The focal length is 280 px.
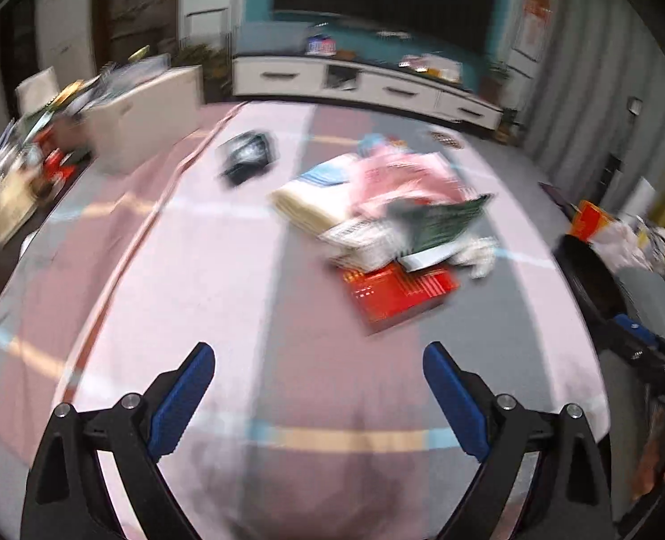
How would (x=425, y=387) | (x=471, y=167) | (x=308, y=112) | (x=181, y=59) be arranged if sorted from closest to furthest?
1. (x=425, y=387)
2. (x=471, y=167)
3. (x=308, y=112)
4. (x=181, y=59)

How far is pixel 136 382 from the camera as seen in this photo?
6.00 inches

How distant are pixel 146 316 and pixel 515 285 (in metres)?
0.38

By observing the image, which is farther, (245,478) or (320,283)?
(320,283)

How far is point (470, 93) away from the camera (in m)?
1.69

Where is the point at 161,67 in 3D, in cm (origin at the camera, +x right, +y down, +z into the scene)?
(-26.8, -32.6, 28.4)

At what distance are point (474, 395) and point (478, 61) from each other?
262.0cm

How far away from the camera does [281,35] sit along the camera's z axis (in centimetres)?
130.9

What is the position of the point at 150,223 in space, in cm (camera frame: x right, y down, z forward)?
(-19.9, -5.1, 25.0)

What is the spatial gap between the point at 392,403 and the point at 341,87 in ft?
6.51

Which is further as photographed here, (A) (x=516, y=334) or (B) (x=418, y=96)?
(B) (x=418, y=96)

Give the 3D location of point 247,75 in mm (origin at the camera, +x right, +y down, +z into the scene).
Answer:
(-546, -1305, 1434)

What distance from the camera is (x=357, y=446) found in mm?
155

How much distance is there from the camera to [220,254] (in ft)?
0.78

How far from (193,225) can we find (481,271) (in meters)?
0.30

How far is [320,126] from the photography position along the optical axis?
455mm

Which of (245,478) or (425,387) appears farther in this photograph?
(425,387)

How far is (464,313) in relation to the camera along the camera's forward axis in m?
0.24

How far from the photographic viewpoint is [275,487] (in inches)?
5.12

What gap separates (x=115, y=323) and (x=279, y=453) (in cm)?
16.8

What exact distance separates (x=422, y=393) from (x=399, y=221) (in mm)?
135

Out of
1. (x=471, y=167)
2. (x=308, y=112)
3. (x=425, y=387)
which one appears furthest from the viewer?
(x=308, y=112)

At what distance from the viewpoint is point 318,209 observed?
24.9 centimetres
